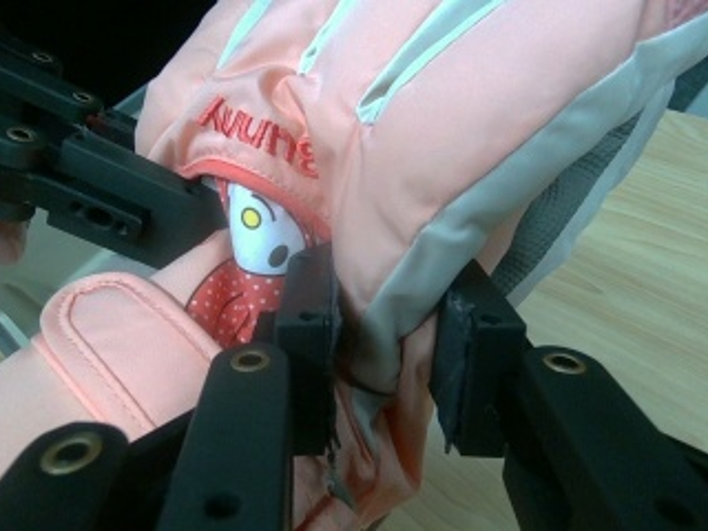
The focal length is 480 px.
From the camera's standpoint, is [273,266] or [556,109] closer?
[556,109]

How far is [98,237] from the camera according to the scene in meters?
0.105

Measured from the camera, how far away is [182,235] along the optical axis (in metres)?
0.095

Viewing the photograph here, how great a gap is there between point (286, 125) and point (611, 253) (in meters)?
0.285

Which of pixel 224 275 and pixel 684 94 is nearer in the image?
pixel 224 275

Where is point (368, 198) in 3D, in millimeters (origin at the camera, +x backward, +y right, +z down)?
(-82, 2, -12)

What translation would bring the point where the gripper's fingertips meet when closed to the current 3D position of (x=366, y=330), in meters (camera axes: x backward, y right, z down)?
(0.024, -0.001, 0.006)

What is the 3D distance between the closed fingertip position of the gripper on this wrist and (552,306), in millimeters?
223

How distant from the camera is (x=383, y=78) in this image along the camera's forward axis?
0.082 meters

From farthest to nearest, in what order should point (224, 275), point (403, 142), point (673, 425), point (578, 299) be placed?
point (578, 299), point (673, 425), point (224, 275), point (403, 142)

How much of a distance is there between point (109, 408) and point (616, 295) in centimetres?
29.7

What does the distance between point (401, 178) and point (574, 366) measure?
3.7 centimetres

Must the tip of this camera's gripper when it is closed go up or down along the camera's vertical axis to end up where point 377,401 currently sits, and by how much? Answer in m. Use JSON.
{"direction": "down", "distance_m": 0.021}

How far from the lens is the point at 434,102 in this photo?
75 millimetres

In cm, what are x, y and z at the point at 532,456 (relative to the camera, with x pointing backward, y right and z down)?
(-6.7, 2.4, 2.6)

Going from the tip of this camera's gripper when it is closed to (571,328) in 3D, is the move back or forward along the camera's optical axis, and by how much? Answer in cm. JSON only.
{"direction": "forward", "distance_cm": 17.8}

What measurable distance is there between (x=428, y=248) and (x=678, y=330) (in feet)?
0.881

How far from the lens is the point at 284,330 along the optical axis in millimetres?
71

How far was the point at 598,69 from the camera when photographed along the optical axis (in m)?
0.070

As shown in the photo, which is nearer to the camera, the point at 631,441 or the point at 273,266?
the point at 631,441

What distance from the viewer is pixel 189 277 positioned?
0.095m

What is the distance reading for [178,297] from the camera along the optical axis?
95 millimetres

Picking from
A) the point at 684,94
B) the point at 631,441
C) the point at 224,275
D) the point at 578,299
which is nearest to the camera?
the point at 631,441

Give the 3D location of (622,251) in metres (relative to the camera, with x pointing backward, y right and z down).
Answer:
(-0.318, 0.173, -0.009)

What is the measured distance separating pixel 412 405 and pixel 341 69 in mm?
66

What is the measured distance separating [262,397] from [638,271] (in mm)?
312

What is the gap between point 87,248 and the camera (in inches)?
14.69
